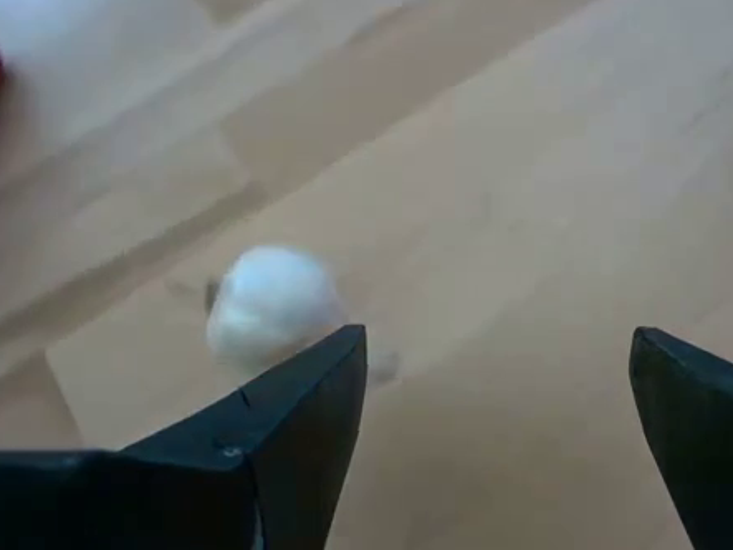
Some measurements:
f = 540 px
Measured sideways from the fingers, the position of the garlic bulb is 0.06 metres left.
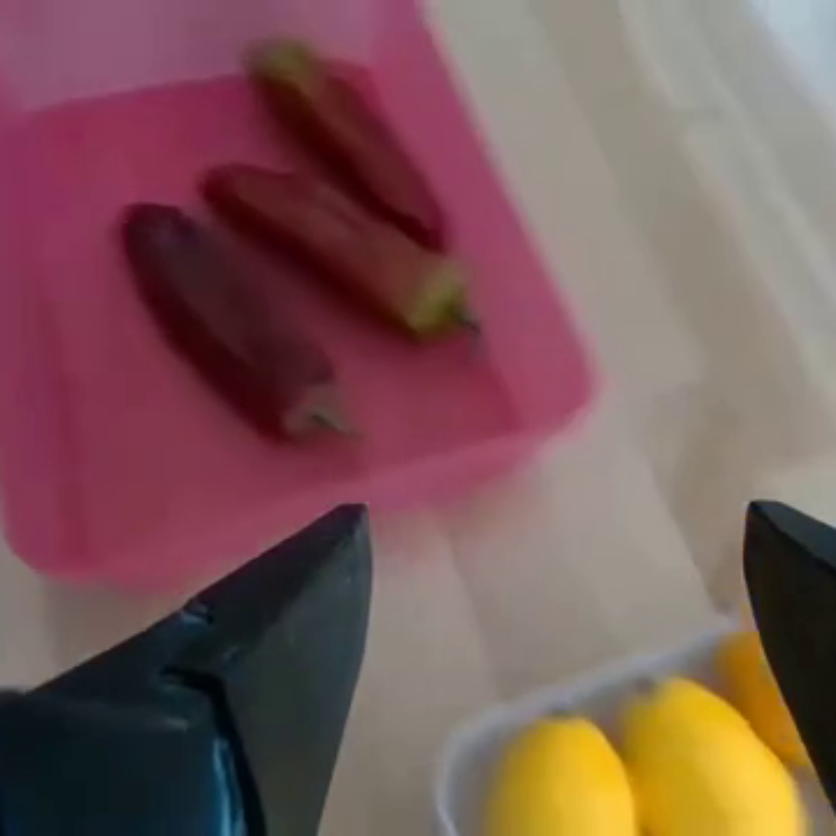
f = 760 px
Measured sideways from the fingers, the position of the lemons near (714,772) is 0.06 metres right.
